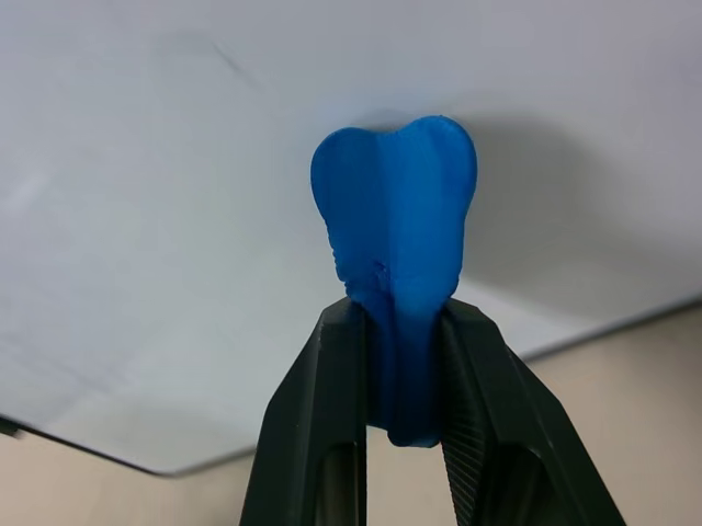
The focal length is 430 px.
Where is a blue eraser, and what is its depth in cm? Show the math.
Position in the image: (393, 192)
Edge pixels: (394, 132), (394, 443)
Apparent span = 443 - 132 = 311 px
Physical span ≈ 6.1 cm
Distance from the camera = focal length × physical span / apparent span = 430 × 6.1 / 311 = 8.4 cm
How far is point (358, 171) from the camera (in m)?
0.087
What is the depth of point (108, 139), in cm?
9.2
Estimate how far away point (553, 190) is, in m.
0.101
